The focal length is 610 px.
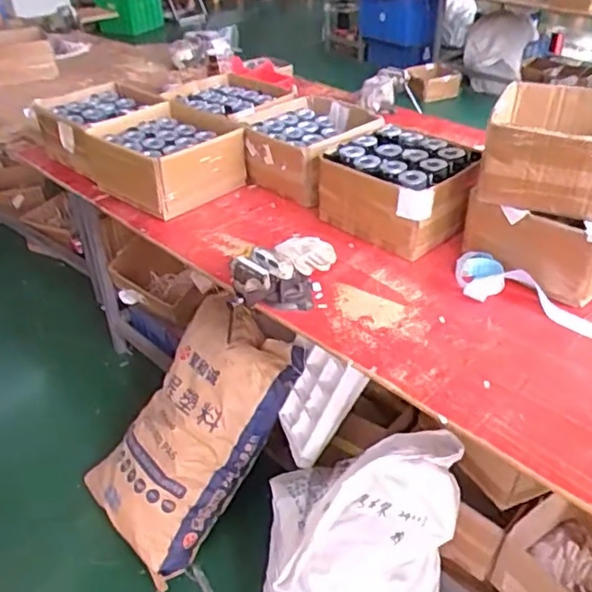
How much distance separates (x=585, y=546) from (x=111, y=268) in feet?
5.254

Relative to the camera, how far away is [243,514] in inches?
63.44

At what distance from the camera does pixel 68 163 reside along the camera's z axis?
5.746 ft

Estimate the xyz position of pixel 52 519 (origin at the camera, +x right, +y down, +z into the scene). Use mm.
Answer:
(-695, 638, 1728)

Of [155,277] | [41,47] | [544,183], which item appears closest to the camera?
[544,183]

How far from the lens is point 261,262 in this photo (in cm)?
121.8

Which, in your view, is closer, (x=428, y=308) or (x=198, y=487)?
(x=428, y=308)

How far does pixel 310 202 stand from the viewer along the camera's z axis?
162.1cm

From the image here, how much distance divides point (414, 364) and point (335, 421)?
1.156 ft

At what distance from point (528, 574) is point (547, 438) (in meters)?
0.493

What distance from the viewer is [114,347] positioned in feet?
7.293

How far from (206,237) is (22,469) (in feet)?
3.163

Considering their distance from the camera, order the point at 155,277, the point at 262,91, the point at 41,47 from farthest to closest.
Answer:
the point at 41,47 → the point at 155,277 → the point at 262,91

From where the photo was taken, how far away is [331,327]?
48.89 inches

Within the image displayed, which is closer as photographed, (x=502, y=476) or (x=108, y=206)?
(x=502, y=476)

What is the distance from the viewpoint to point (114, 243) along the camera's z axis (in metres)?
1.952

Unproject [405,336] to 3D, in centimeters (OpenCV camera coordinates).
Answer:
(21.8, 8.1, 120.7)

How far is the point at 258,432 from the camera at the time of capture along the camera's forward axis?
1577 millimetres

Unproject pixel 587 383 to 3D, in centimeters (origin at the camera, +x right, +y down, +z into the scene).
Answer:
(52.6, 15.8, 109.3)

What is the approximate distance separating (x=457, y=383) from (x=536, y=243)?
1.247ft

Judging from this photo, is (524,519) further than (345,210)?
No

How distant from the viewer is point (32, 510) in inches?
68.56

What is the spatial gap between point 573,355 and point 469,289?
0.250 m
